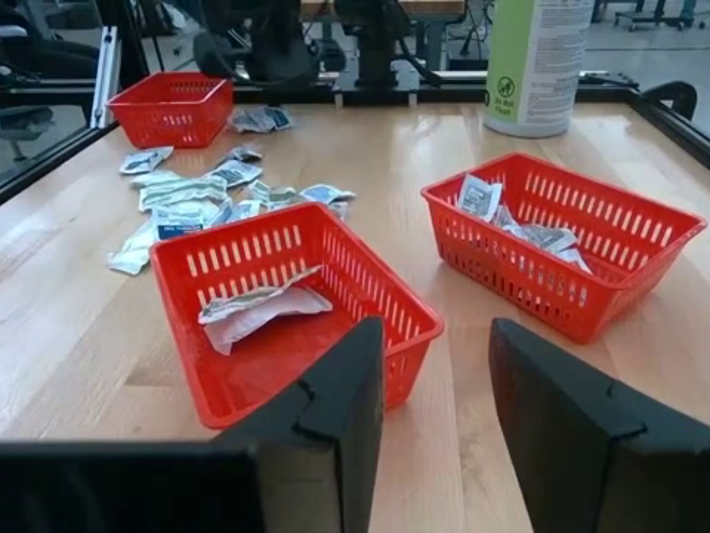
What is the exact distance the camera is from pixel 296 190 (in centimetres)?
47.0

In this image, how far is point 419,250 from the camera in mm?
372

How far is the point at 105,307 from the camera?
1.098ft

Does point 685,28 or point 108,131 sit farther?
point 685,28

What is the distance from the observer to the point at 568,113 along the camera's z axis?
1.794 feet

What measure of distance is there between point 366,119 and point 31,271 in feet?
1.354

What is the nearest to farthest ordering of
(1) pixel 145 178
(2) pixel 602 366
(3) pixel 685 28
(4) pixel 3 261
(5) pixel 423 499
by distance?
1. (5) pixel 423 499
2. (2) pixel 602 366
3. (4) pixel 3 261
4. (1) pixel 145 178
5. (3) pixel 685 28

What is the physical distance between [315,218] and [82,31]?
4.121 metres

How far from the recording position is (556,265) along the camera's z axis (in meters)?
0.269

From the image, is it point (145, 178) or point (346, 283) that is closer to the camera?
point (346, 283)

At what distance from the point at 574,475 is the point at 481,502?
159 mm

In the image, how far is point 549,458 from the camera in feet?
0.243

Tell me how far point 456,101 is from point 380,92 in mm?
109

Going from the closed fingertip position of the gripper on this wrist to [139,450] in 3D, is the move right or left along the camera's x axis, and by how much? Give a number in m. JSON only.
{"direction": "left", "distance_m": 0.033}

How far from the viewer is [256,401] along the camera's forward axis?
256 mm

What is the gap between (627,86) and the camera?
63.6 cm

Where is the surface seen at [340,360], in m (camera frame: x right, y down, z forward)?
(-0.002, 0.016, 0.081)

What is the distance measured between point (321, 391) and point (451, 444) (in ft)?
0.597

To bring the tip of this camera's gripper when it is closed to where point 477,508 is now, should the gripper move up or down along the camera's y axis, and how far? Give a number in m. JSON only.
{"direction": "down", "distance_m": 0.086}

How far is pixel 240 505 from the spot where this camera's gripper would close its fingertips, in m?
0.075

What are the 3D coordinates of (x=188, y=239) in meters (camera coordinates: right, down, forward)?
(-0.099, -0.016, 0.295)

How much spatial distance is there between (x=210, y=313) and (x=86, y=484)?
26.4cm

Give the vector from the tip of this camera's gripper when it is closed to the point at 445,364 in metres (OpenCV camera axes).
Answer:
(0.035, 0.038, 0.165)

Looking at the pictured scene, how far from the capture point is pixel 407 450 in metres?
0.230

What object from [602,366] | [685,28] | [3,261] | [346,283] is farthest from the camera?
[685,28]

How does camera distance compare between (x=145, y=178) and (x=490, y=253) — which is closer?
(x=490, y=253)

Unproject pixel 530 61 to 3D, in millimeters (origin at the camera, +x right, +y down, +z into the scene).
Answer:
(188, -219, 503)
